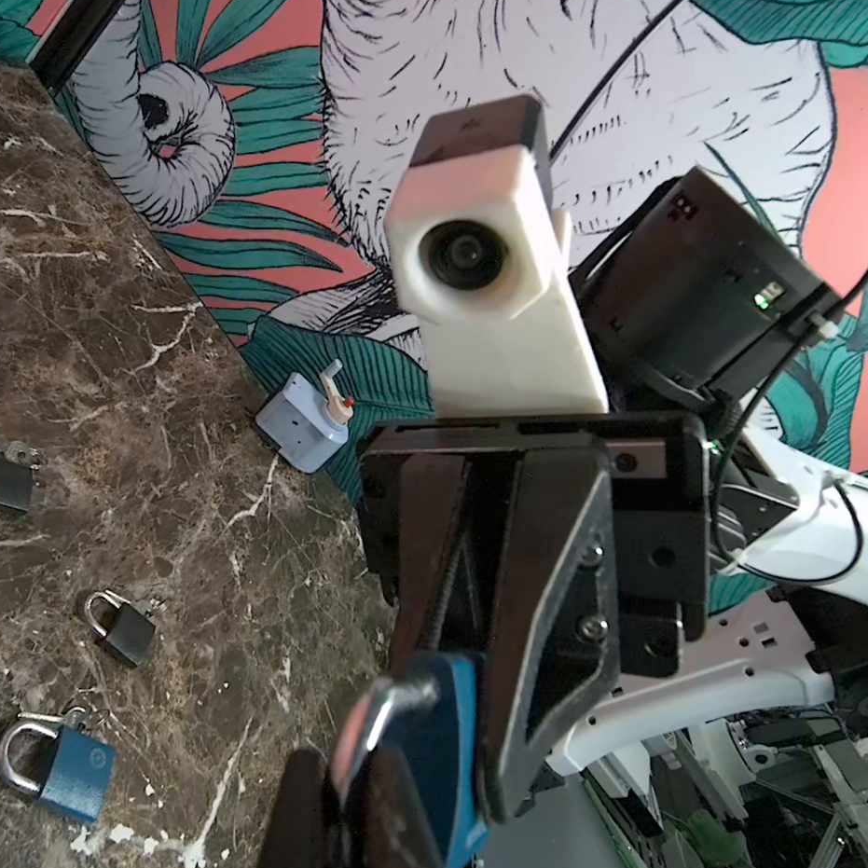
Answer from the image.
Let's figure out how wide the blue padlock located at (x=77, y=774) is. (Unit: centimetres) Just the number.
6.0
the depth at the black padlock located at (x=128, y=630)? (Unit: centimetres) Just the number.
41.4
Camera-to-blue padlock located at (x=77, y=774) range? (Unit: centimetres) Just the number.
34.2
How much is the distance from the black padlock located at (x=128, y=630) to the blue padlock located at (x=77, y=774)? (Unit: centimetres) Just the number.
8.8
